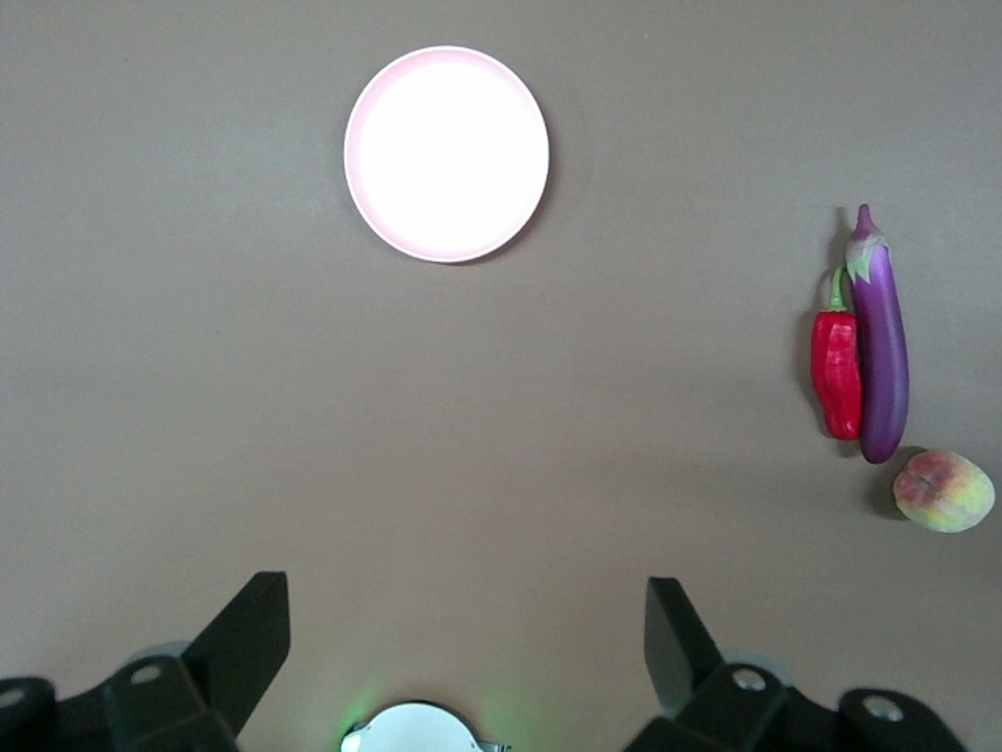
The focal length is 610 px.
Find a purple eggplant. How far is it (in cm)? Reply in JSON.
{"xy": [868, 254], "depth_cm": 55.5}
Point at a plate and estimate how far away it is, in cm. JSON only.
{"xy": [446, 144], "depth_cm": 59.5}
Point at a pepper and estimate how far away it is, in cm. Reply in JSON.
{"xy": [833, 337], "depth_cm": 57.5}
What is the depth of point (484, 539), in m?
0.672
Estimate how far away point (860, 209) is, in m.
0.564
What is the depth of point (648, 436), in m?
0.640
